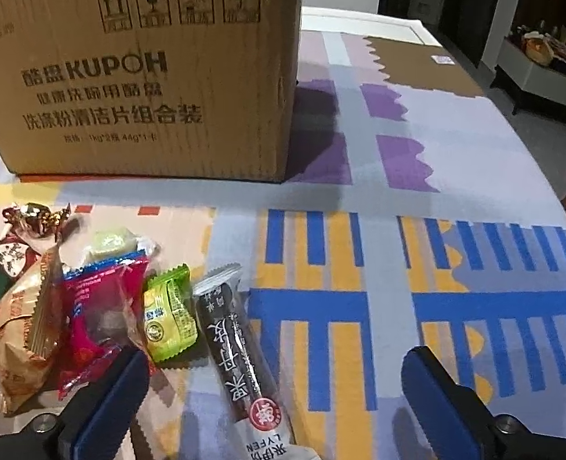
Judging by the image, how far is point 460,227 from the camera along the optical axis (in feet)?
0.698

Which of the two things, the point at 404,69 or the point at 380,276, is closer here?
the point at 380,276

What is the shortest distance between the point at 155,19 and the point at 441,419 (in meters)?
0.193

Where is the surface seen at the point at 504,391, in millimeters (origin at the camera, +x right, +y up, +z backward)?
(114, -81, -143)

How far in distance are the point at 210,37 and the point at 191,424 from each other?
177mm

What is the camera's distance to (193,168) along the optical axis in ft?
0.729

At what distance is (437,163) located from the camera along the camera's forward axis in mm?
254

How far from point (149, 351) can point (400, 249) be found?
146 millimetres

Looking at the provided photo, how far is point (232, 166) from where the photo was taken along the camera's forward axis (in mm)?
218

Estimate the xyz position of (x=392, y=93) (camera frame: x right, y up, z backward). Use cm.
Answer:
(10.8, 13.5, -32.2)

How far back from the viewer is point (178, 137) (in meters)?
0.202

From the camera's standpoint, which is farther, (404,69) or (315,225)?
(404,69)

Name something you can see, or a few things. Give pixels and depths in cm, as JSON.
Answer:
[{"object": "long dark bar", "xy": [246, 370], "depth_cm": 13.7}, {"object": "cardboard box", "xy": [131, 69], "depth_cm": 16.4}]

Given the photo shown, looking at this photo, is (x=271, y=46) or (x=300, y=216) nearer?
(x=271, y=46)

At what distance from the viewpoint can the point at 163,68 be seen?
6.46 inches

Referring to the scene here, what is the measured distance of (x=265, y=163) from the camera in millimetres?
214

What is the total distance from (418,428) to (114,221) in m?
0.207

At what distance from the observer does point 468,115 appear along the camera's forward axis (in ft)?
1.007
